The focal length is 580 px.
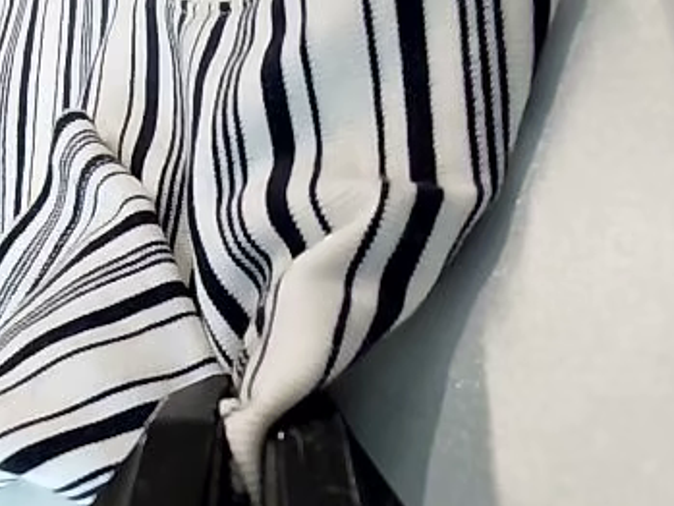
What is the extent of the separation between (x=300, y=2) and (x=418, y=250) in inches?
1.87

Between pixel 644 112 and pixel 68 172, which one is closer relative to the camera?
pixel 644 112

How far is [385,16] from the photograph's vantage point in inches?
3.81

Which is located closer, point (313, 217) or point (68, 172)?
point (313, 217)

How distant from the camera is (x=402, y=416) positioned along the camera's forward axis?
0.090 m

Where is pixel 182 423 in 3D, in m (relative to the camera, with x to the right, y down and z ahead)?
(-0.019, 0.021, 0.069)

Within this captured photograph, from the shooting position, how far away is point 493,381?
8.7 cm

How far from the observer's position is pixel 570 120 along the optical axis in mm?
99

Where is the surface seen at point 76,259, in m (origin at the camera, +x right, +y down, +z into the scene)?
(-0.051, 0.001, 0.111)

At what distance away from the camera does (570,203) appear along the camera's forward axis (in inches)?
3.70

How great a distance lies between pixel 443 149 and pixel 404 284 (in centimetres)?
2.1

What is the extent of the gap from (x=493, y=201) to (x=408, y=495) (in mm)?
47

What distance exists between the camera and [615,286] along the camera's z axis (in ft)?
0.285

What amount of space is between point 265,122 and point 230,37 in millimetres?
28

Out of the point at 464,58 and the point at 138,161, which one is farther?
the point at 138,161

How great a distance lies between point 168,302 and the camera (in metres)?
0.099

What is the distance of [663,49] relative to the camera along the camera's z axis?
0.100 metres

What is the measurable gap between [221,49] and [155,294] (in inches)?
2.02

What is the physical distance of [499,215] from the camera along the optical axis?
9.6cm

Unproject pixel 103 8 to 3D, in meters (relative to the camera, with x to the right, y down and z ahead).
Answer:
(-0.072, -0.073, 0.188)

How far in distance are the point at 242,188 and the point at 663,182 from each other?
0.205 ft
